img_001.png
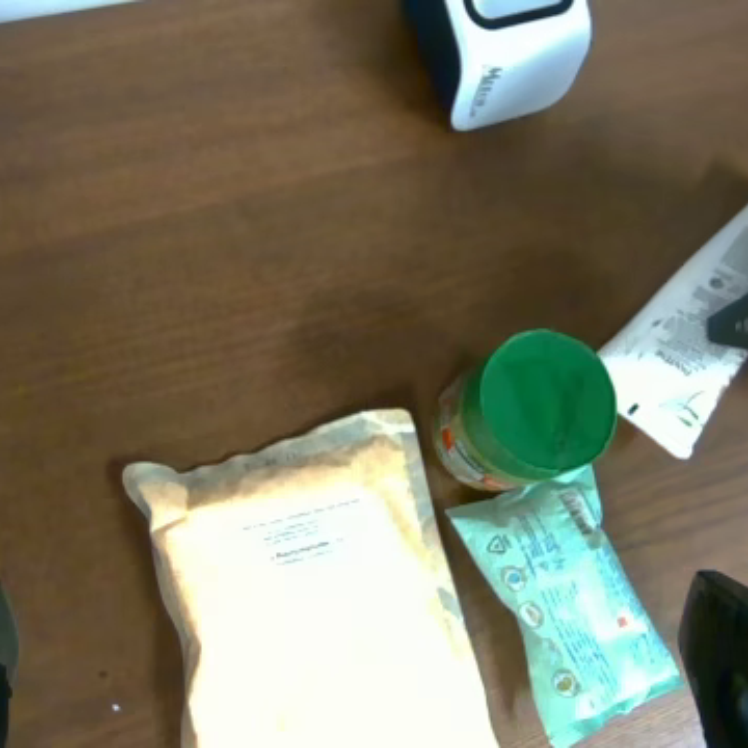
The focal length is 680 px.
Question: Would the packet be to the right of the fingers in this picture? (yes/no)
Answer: No.

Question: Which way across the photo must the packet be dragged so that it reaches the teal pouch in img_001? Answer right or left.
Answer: right

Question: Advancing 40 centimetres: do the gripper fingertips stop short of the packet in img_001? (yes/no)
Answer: No.

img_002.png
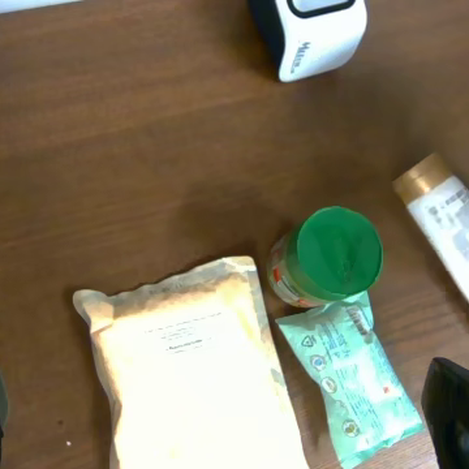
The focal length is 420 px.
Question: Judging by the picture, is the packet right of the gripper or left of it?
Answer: left

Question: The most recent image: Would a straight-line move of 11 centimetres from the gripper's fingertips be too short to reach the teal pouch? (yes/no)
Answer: Yes.

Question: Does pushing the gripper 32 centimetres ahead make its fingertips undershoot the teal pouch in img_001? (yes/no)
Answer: No.

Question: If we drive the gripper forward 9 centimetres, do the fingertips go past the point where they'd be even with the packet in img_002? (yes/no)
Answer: No.

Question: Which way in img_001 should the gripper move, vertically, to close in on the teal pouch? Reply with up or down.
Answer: down

